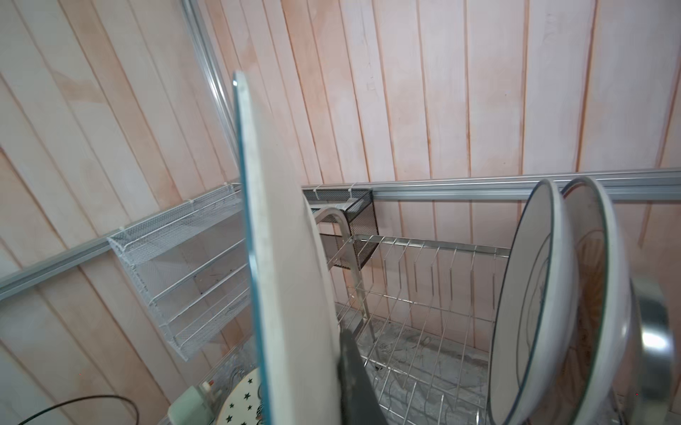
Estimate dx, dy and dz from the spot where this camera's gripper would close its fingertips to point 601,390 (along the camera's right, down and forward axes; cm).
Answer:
(13.8, 3.3, 2.3)

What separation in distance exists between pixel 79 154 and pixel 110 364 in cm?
45.7

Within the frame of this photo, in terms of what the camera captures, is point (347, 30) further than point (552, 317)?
Yes

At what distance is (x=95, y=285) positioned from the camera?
0.53 meters

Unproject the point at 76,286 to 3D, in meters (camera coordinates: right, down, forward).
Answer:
(-0.528, 0.157, 0.509)

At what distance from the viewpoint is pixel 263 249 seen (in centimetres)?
5.7

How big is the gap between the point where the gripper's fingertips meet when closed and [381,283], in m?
0.62

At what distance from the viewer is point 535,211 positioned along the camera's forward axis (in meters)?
0.23

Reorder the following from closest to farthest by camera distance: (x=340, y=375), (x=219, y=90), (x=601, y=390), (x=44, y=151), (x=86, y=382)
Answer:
(x=340, y=375) < (x=601, y=390) < (x=44, y=151) < (x=86, y=382) < (x=219, y=90)

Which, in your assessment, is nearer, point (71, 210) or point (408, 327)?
point (71, 210)

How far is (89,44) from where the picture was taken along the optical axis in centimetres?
51.3

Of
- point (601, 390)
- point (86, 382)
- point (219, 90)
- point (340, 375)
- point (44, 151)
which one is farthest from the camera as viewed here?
point (219, 90)

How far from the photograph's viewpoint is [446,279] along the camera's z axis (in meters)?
0.56

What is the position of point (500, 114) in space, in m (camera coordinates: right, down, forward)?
(0.293, -0.146, 0.392)

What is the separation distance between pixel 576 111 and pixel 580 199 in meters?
0.25

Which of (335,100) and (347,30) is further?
(335,100)

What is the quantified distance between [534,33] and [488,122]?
11.8cm

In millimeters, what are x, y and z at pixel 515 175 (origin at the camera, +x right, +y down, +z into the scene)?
(332, -54, 410)

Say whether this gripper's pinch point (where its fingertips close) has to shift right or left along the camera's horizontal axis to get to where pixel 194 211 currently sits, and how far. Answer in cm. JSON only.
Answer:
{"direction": "left", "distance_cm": 33.5}

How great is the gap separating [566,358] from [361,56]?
20.13 inches

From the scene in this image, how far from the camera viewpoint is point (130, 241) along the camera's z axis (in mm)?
528

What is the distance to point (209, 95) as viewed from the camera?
0.70 m

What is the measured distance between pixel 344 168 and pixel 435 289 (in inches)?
14.17

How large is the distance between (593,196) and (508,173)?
0.28 metres

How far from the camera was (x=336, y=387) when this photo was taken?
0.230 feet

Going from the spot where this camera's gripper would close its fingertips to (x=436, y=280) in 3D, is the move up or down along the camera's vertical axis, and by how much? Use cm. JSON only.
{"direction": "down", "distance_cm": 11.2}

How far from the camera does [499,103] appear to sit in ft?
1.27
